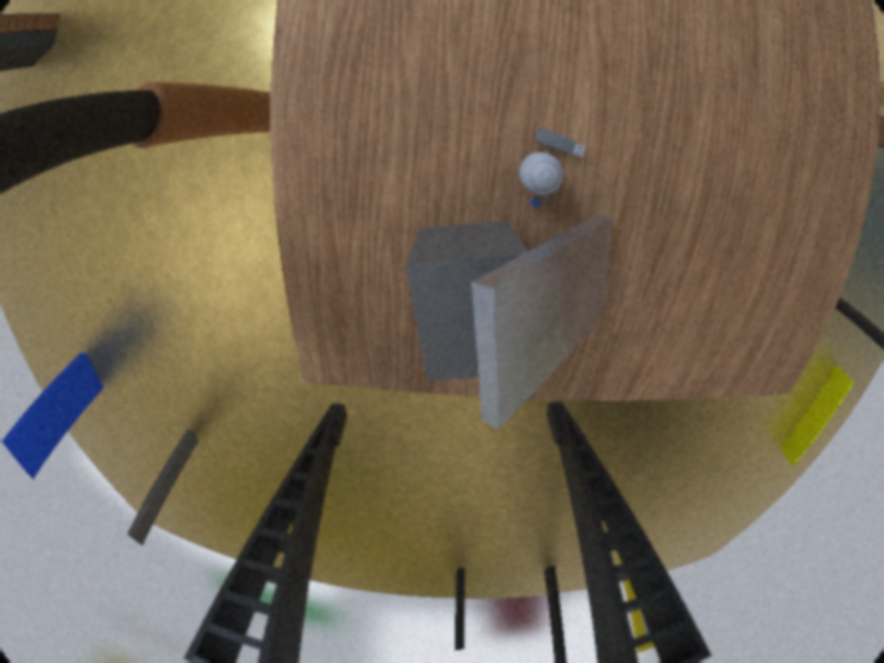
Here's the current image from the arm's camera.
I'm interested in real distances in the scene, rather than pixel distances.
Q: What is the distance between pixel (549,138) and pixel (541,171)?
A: About 0.048 meters
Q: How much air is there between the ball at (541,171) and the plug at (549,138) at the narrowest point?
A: About 0.011 meters
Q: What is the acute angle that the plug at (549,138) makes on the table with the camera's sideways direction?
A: About 14 deg
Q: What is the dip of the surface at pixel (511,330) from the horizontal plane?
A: About 47 deg
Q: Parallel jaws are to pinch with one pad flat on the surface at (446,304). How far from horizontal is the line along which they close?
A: About 90 deg
